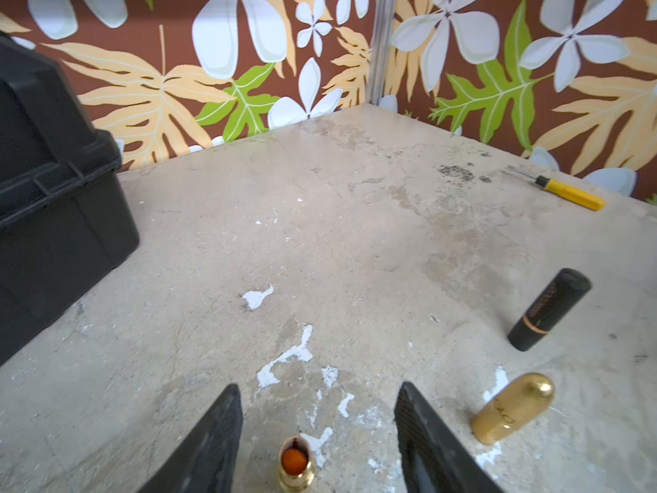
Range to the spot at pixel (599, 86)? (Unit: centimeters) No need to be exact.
About 47 cm.
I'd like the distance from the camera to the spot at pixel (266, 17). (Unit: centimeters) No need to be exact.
The camera is 50 cm from the spot at pixel (266, 17).
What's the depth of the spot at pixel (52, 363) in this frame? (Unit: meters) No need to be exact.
0.21 m, roughly.
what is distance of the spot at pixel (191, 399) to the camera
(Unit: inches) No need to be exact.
8 in, roughly.
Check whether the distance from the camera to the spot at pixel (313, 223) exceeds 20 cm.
Yep
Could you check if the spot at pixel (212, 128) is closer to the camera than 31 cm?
Nope
